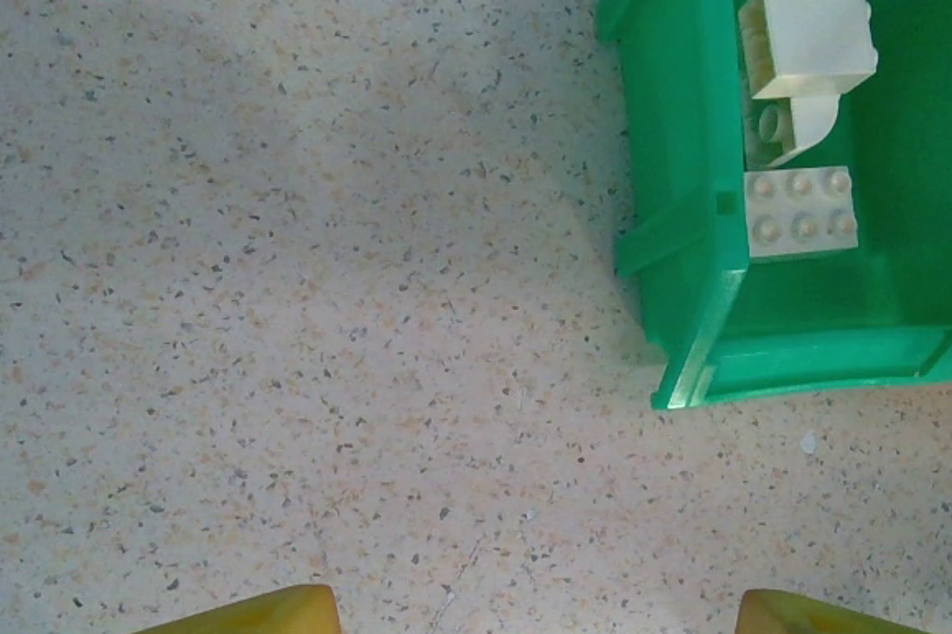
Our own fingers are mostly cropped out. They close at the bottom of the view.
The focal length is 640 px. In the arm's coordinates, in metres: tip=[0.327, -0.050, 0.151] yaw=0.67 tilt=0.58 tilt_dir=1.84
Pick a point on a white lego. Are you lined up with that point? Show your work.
White lego: at (799, 208)
Where the gripper would land: (441, 504)
Offset right in the image ≈ 0.129 m
Offset up in the image ≈ 0.110 m
Image right, in the arm's axes = (cos(yaw), sin(yaw)) = (cos(0.67), sin(0.67)) = (0.784, 0.621)
Image up, in the arm's axes = (-sin(yaw), cos(yaw)) = (-0.621, 0.784)
Move = offset right * image right + offset up * image up = 0.129 * (0.784, 0.621) + 0.110 * (-0.621, 0.784) = (0.033, 0.166) m
Target = tip + move = (0.327, -0.050) + (0.033, 0.166) = (0.360, 0.116) m
Distance to move = sqrt(0.033^2 + 0.166^2) = 0.169 m
Lined up (within 0.02 m)? 0.169 >= 0.02, so no
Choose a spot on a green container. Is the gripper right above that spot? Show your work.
Green container: at (942, 140)
Where the gripper would land: (441, 504)
Offset right in the image ≈ 0.174 m
Offset up in the image ≈ 0.130 m
Image right, in the arm's axes = (cos(yaw), sin(yaw)) = (cos(0.67), sin(0.67)) = (0.784, 0.621)
Image up, in the arm's axes = (-sin(yaw), cos(yaw)) = (-0.621, 0.784)
Move = offset right * image right + offset up * image up = 0.174 * (0.784, 0.621) + 0.130 * (-0.621, 0.784) = (0.056, 0.210) m
Target = tip + move = (0.327, -0.050) + (0.056, 0.210) = (0.383, 0.160) m
Distance to move = sqrt(0.056^2 + 0.210^2) = 0.217 m
Lined up (within 0.02 m)? 0.217 >= 0.02, so no
